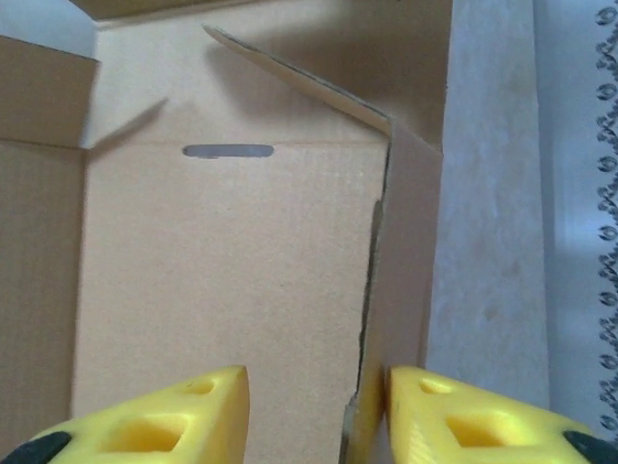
The camera sees pixel [3, 406] at a depth of 0.184 metres.
The z-distance from the camera to pixel [496, 114] is 0.338 metres.
From where the picture was taken, pixel [500, 171] is about 0.347 metres away.
In this image, the depth of pixel [3, 56] is roughly 0.151 metres.
Pixel [238, 175] has a depth from the camera of 0.164 metres.
The estimated depth of pixel [171, 263] from the camera is 0.179 metres.
